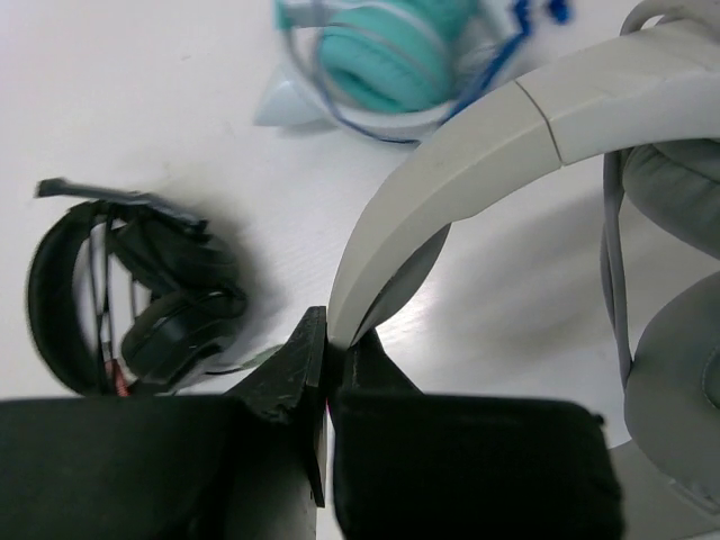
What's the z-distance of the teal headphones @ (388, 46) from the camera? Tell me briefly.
253 millimeters or so.

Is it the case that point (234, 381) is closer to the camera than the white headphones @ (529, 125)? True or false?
False.

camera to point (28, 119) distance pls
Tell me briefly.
419 millimeters from the camera.

